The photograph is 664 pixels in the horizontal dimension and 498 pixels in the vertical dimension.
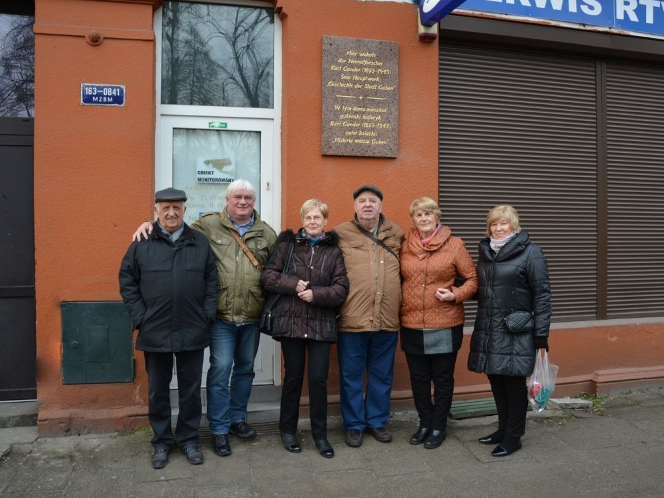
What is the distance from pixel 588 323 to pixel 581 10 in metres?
3.00

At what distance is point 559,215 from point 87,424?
459cm

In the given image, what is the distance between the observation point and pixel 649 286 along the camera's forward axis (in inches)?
240

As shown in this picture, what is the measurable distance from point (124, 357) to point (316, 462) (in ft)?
5.70

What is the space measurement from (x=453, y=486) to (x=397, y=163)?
262 centimetres

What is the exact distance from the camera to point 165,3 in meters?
4.96

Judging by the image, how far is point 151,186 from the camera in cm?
472

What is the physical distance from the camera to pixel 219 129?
16.6ft

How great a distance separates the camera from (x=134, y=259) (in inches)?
156

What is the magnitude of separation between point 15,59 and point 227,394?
330 cm

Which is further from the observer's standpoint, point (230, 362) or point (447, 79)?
point (447, 79)

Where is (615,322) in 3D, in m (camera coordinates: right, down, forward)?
(2.83, 0.73, 5.87)

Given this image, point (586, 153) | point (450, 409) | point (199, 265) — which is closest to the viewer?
point (199, 265)

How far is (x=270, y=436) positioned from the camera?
4.59 metres

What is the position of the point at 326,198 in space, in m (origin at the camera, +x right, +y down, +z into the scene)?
(-0.04, -0.42, 4.99)

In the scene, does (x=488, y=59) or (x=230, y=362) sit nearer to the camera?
(x=230, y=362)

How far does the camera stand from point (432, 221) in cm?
427

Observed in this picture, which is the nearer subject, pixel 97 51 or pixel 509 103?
pixel 97 51

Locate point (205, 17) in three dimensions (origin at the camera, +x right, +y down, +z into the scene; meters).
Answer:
(-1.06, -1.95, 5.07)

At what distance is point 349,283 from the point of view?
13.8 ft

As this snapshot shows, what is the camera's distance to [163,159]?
195 inches

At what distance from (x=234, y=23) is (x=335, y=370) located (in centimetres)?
307

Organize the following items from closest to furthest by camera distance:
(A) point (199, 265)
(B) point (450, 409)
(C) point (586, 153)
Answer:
(A) point (199, 265), (B) point (450, 409), (C) point (586, 153)
